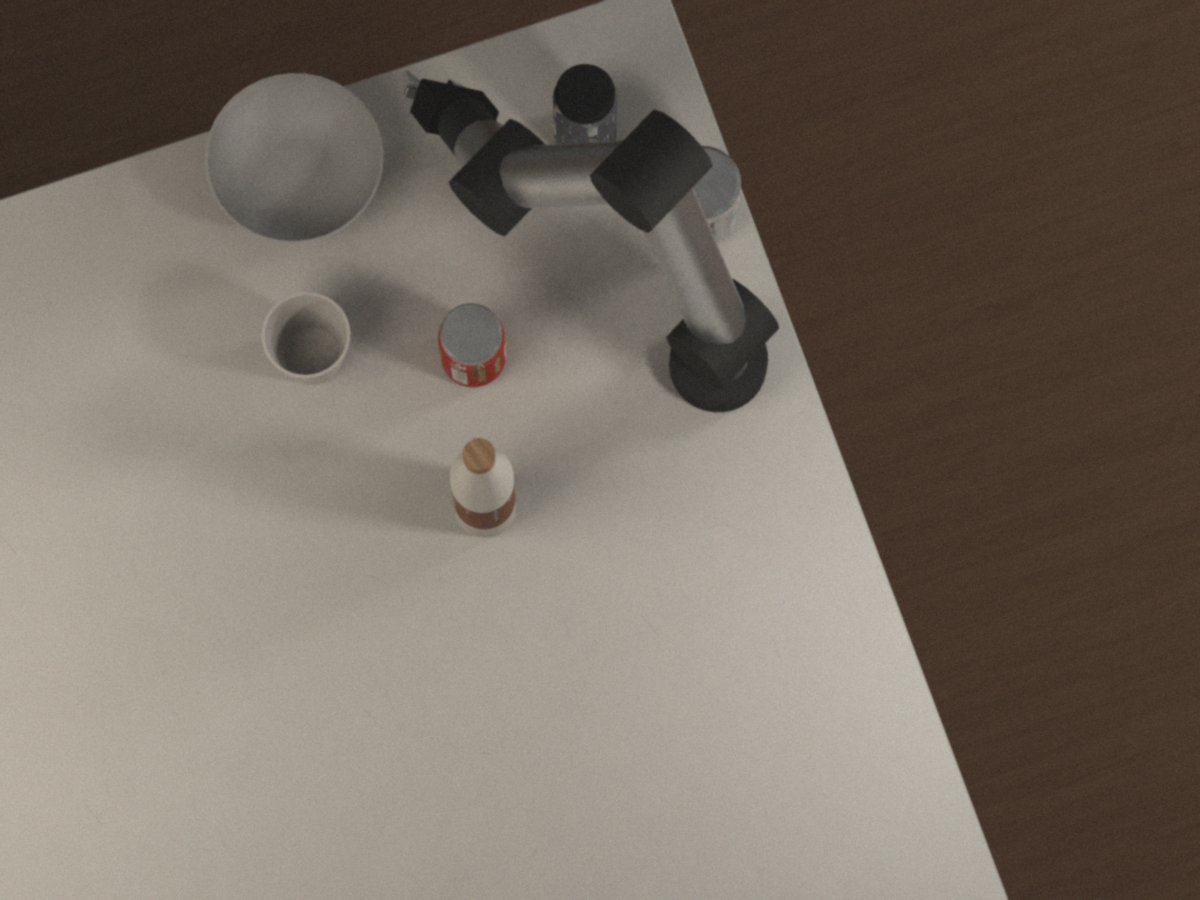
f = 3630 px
Going straight from pixel x=411, y=337 to the cup seen at x=306, y=337 covers 0.1 m.
The camera's distance to the bottle seen at x=483, y=489 comes out to 3.4 m.
The distance from the camera to the bowl seen at x=294, y=158 is 3.6 m.
The distance between the lens and the jar seen at x=584, y=106 is 3.5 m.
